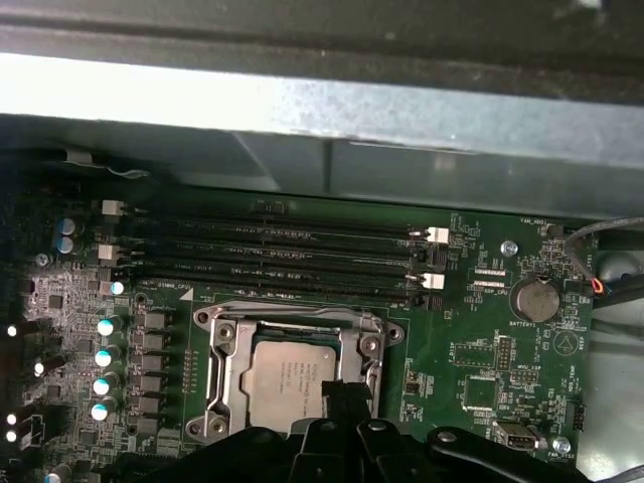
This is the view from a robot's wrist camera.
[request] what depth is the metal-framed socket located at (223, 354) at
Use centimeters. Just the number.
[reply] 19.5
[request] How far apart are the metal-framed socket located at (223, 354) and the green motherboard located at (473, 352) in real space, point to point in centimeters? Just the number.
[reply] 12.4
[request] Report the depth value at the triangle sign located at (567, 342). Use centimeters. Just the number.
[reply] 19.7
